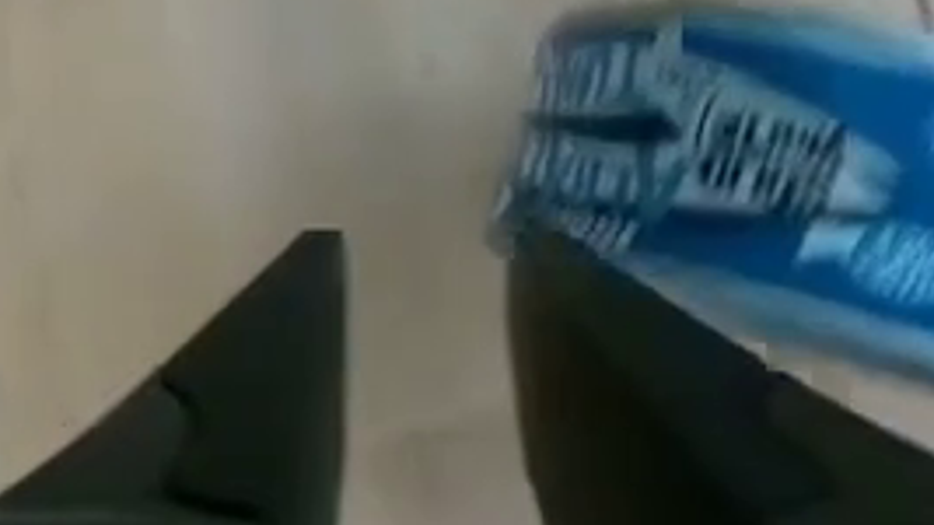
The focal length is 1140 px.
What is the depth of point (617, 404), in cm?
7.6
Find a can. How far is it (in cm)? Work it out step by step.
Location: (879, 194)
Edge pixels: (810, 344), (890, 32)
Size in the image = sqrt((890 - 810)**2 + (344 - 32)**2) = 322 px
Actual size ~ 3.4 cm
Depth = focal length * actual size / size in the image = 1140 * 3.4 / 322 = 12.0 cm
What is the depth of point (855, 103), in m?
0.118
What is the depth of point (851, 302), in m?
0.116
